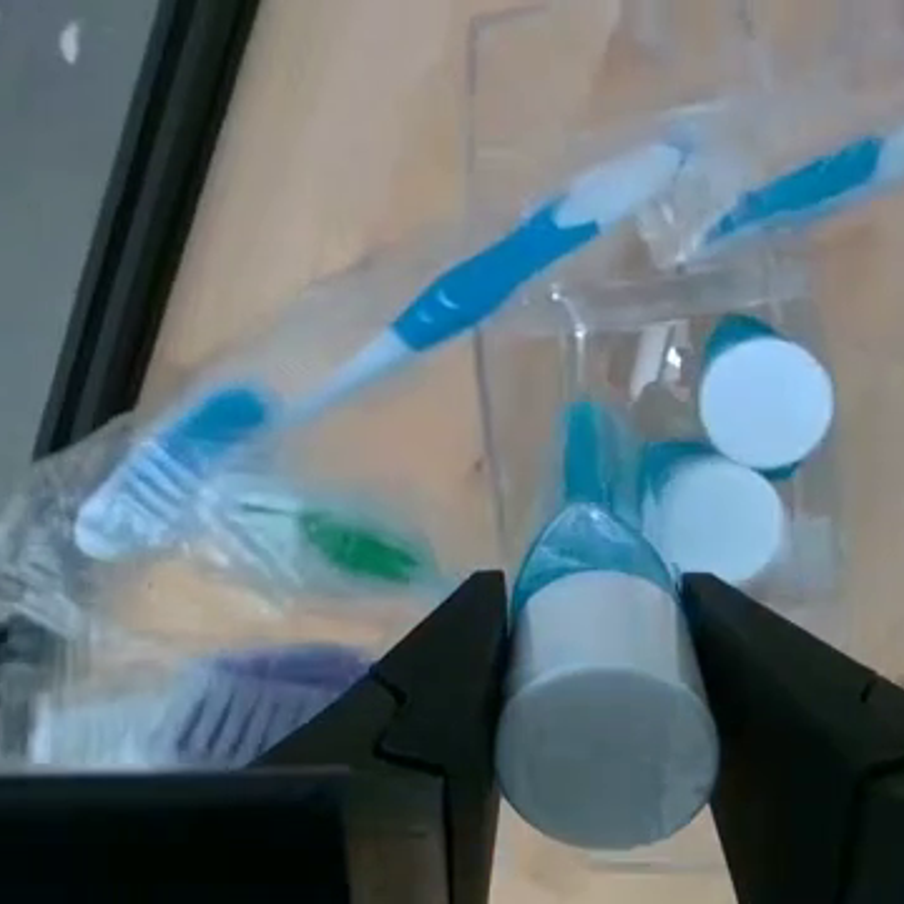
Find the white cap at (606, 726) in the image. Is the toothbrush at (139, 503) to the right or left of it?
left
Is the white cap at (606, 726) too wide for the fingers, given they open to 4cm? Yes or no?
no
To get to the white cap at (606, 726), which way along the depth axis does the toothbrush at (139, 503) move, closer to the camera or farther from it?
closer
